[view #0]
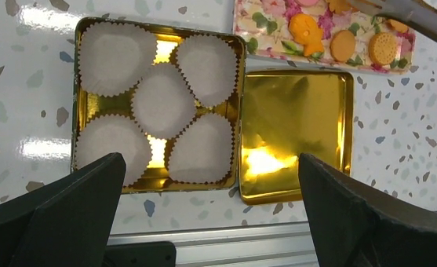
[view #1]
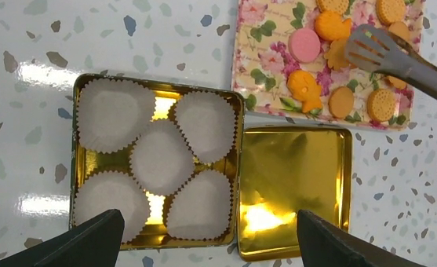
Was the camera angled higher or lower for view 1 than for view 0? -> Higher
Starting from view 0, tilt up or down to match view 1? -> Up
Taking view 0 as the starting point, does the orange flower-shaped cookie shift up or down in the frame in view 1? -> Down
